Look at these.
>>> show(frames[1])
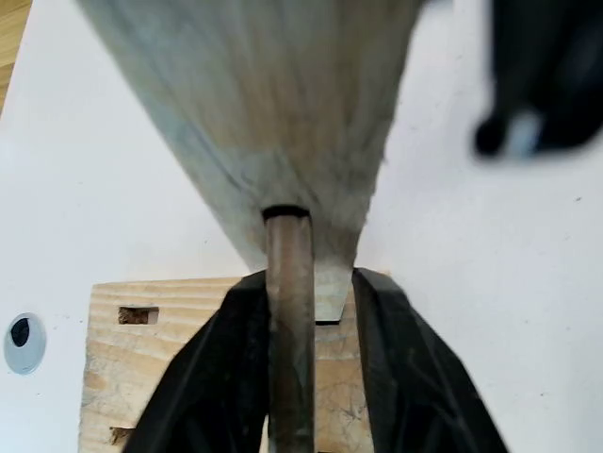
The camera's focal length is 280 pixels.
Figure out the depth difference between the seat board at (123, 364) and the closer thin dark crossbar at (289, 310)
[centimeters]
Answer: 9.7 cm
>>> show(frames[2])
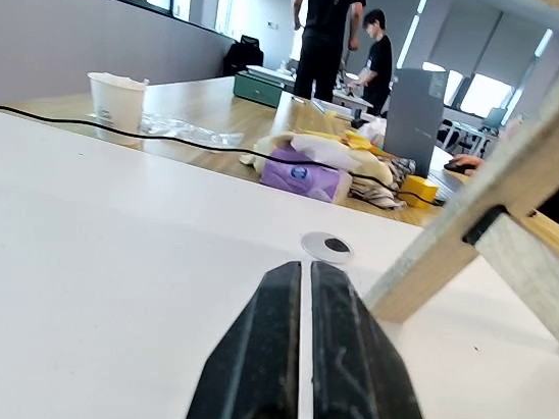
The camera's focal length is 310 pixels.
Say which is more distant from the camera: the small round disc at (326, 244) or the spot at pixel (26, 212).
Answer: The small round disc at (326, 244)
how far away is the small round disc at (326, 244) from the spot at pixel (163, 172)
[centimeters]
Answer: 21.5 cm
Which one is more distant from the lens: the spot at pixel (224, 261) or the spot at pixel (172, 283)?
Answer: The spot at pixel (224, 261)
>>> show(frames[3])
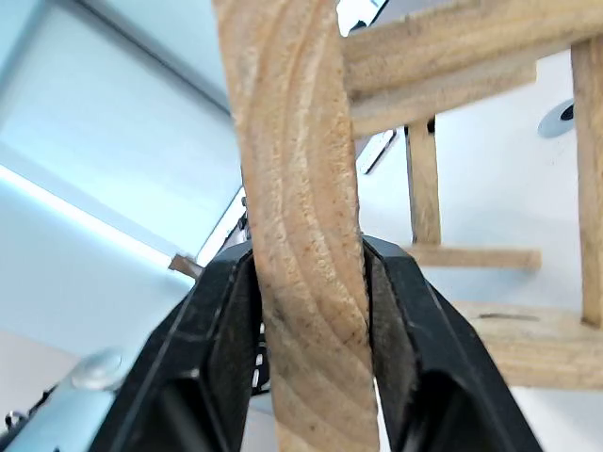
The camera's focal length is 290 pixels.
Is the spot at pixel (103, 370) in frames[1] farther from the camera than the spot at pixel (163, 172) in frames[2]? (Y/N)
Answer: N
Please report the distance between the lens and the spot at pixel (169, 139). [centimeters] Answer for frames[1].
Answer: 5.9 cm
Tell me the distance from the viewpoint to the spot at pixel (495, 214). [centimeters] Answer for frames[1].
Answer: 18.3 cm
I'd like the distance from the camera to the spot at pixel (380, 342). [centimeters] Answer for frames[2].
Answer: 6.1 cm
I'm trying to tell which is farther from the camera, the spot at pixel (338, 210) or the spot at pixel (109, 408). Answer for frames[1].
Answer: The spot at pixel (109, 408)
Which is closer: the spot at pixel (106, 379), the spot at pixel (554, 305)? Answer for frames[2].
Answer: The spot at pixel (554, 305)
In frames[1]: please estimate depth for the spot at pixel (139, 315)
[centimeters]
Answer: 17.3 cm
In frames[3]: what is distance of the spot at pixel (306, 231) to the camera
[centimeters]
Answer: 7.4 cm
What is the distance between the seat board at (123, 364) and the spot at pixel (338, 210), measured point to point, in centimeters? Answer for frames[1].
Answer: 17.0 cm
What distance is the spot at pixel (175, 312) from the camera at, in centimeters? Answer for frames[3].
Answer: 5.9 cm
